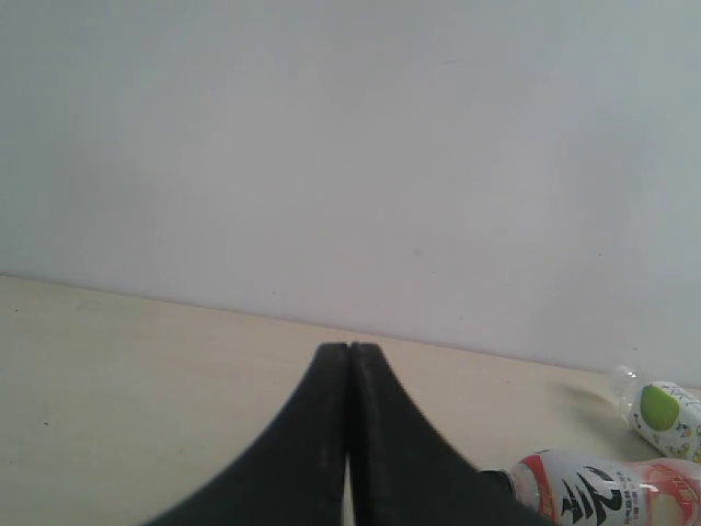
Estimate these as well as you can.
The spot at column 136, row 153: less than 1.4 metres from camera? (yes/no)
Yes

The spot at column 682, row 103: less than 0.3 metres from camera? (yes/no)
No

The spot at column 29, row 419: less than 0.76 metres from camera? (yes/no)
Yes

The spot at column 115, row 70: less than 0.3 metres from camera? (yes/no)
No

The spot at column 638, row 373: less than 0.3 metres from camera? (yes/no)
No

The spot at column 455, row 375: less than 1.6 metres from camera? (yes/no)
Yes

